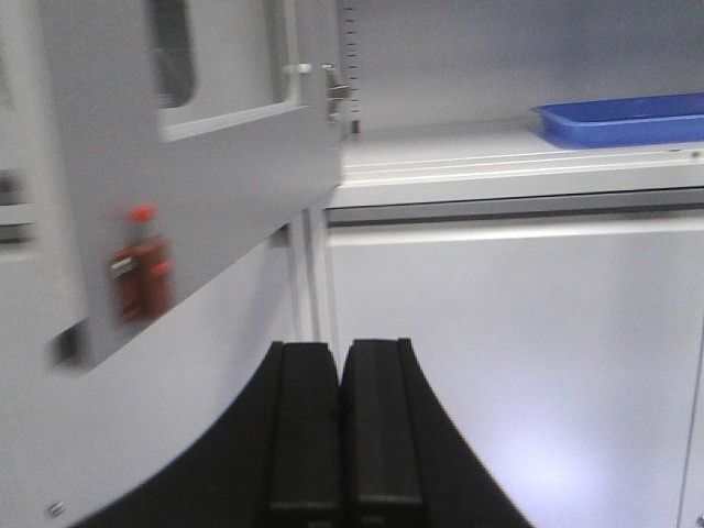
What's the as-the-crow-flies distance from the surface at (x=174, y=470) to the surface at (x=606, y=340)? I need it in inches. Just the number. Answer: 26.2
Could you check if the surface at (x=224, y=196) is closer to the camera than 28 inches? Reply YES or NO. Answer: YES
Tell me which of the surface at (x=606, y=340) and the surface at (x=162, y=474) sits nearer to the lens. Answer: surface at (x=162, y=474)
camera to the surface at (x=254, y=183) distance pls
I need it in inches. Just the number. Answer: 16.0
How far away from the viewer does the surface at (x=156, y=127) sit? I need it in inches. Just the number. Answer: 11.2
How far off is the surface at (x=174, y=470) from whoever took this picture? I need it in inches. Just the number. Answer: 2.9
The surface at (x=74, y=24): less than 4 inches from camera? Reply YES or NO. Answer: NO
